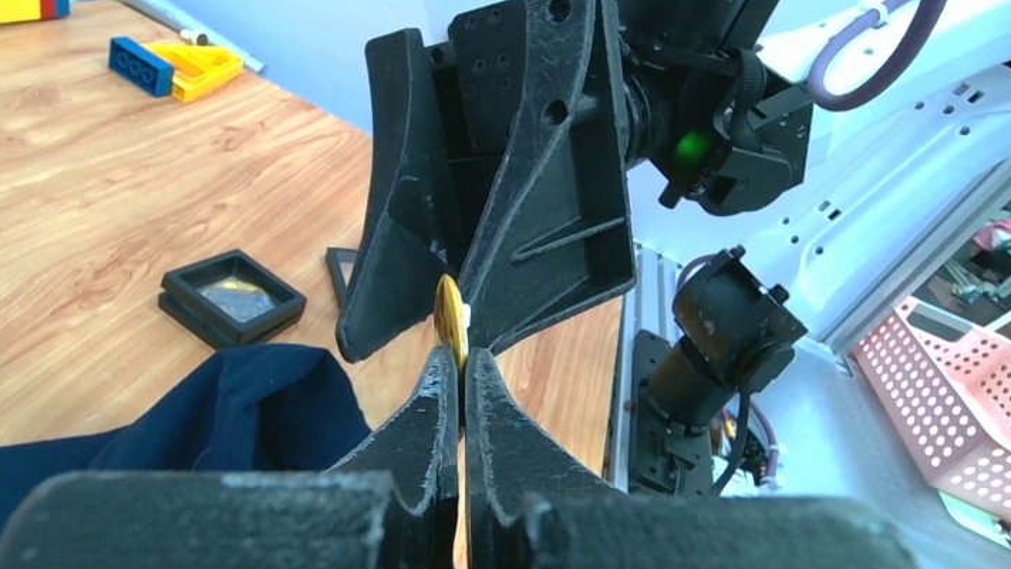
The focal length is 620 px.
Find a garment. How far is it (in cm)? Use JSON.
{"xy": [260, 414], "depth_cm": 26.6}
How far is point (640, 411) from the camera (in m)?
0.515
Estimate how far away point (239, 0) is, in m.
0.755
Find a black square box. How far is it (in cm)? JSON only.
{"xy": [226, 298], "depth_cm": 41.5}
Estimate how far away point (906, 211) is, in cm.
40.9
